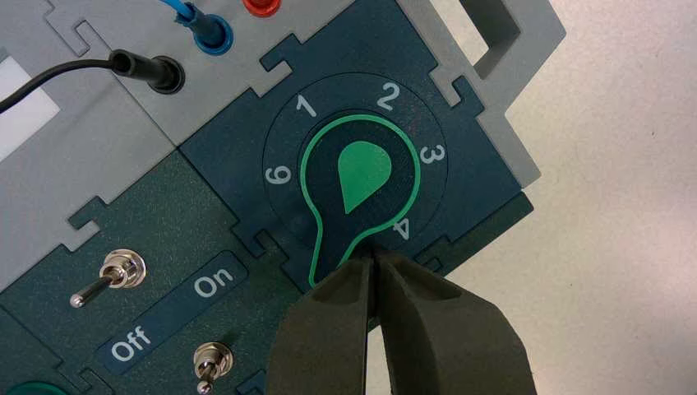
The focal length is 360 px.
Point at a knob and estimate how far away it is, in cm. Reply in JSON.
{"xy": [365, 164], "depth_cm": 12.0}
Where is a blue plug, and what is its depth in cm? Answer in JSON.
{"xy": [205, 29], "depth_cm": 11.4}
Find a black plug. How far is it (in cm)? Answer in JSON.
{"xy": [148, 69], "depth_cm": 11.2}
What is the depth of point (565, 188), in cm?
23.9
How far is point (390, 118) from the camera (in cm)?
13.9
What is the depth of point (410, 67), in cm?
13.5
